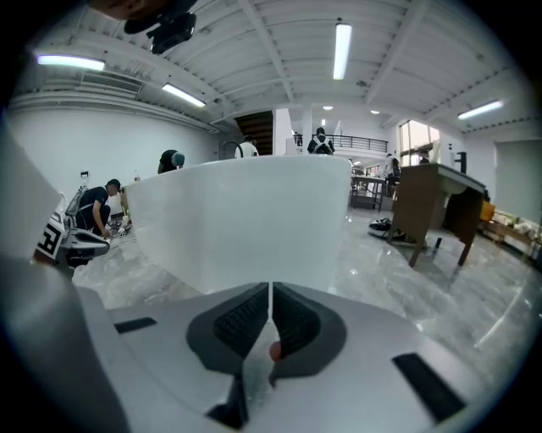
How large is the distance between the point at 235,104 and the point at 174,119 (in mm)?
1715

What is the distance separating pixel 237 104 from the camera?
2.731 meters

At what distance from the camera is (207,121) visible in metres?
3.189

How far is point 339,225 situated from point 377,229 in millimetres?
1359

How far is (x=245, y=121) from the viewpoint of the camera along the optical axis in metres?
3.361

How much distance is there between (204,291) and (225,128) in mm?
4851

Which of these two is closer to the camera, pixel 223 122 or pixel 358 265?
pixel 358 265

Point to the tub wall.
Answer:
(242, 223)

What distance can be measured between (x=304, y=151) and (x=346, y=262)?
9.116 feet

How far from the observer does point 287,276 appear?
34.1cm

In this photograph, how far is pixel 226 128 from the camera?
3.740 m

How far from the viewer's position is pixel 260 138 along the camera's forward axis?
3.890 meters

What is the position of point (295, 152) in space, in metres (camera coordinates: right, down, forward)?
(0.810, -2.417, 4.398)

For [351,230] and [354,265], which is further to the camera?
[351,230]

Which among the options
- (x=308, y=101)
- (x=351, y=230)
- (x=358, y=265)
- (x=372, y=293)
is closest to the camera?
(x=372, y=293)

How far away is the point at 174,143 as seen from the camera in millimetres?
2836

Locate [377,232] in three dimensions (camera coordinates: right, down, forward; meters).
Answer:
(1.083, 0.148, 1.117)

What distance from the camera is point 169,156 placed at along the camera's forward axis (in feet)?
5.371
